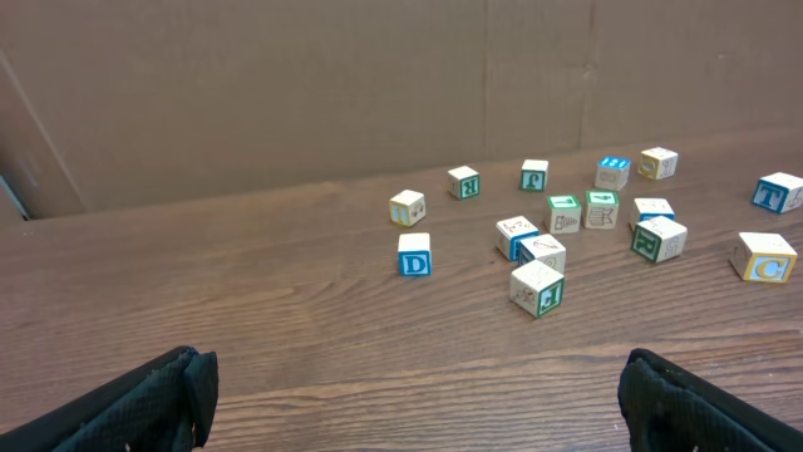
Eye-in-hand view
<question>If a cursor that belongs on the blue-faced cube at (414, 242) sat on the letter cube at (762, 256) instead, which way would it be off, left or right?</question>
<answer>right</answer>
<question>If I stand where the camera is, which way do I move my hand to go from the letter cube at (762, 256) to the blue-faced cube at (414, 242), left or right?</question>
<answer>left</answer>
<question>Suppose the animal-picture cube at (536, 281) and a cup placed at the exact middle of the image trade positions. Which way does the animal-picture cube at (536, 281) travel, right or left?</question>
<answer>left</answer>
